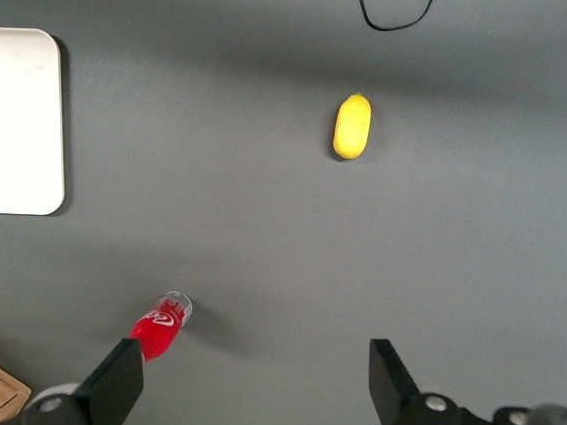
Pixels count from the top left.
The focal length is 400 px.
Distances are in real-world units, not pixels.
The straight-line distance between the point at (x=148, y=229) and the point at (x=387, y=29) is 437 millimetres.
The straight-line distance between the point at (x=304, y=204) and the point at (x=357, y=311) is 185 millimetres.
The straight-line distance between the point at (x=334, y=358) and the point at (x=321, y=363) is 22 millimetres.
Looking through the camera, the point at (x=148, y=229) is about 584 millimetres away.
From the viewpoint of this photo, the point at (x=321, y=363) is 621 millimetres away.
